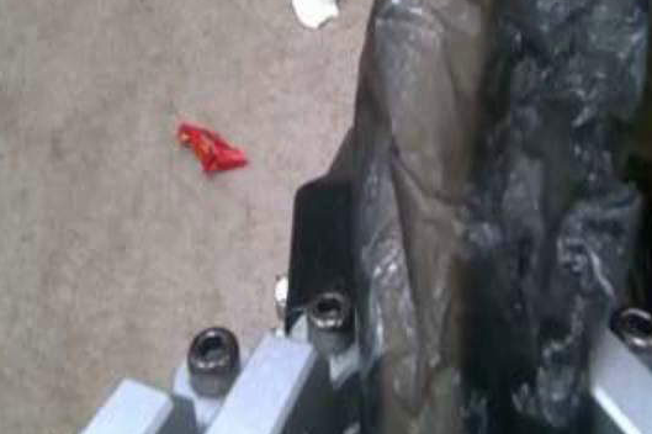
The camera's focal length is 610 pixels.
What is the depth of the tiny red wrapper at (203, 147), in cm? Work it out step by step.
Real span ≈ 7.7 cm
Edge pixels: (177, 128), (232, 168)
Span in the image = sqrt((232 - 177)^2 + (168 - 128)^2) = 68 px
Distance from the camera = focal length * real span / span in the image = 610 * 7.7 / 68 = 69.1 cm
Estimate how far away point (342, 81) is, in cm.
75.0
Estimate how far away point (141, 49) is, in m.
0.776
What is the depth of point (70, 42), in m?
0.780
